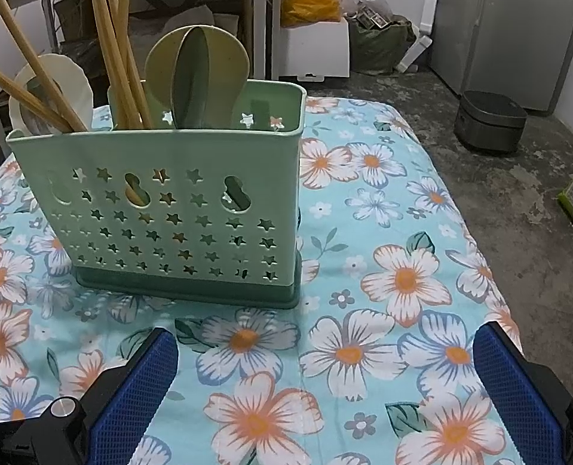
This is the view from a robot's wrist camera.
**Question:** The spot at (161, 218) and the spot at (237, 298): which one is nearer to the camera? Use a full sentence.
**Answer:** Weighing the spot at (161, 218) against the spot at (237, 298) for camera distance, the nearer is the spot at (161, 218).

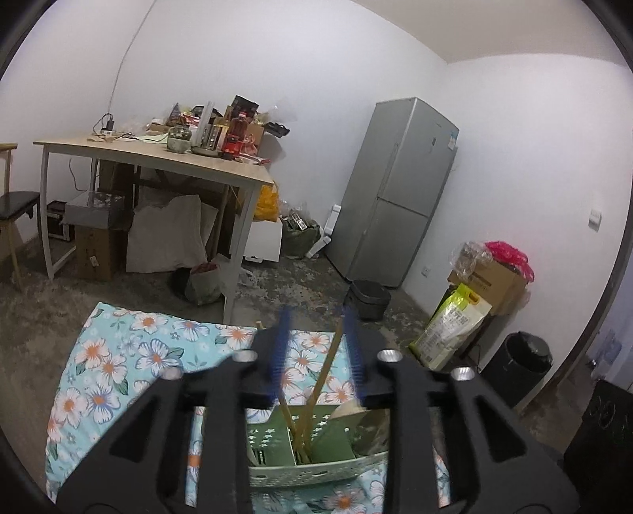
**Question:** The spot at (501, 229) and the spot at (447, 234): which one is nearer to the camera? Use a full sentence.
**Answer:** Weighing the spot at (501, 229) against the spot at (447, 234) for camera distance, the nearer is the spot at (501, 229).

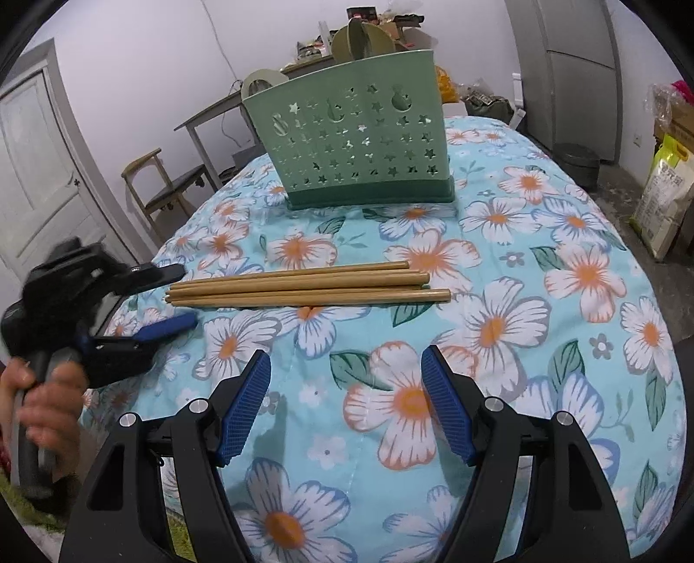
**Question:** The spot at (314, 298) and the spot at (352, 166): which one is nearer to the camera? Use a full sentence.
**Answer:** Weighing the spot at (314, 298) against the spot at (352, 166) for camera distance, the nearer is the spot at (314, 298).

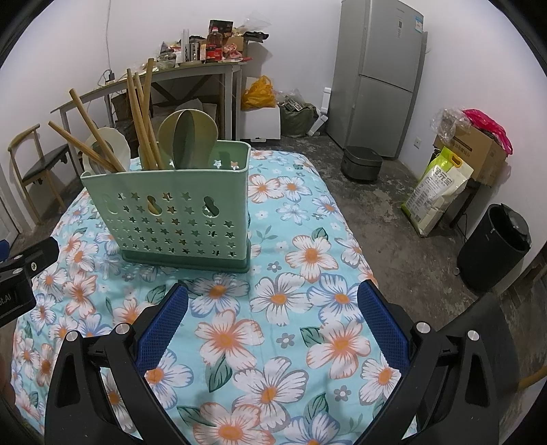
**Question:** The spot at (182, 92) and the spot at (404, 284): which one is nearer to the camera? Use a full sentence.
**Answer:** Weighing the spot at (182, 92) against the spot at (404, 284) for camera distance, the nearer is the spot at (404, 284).

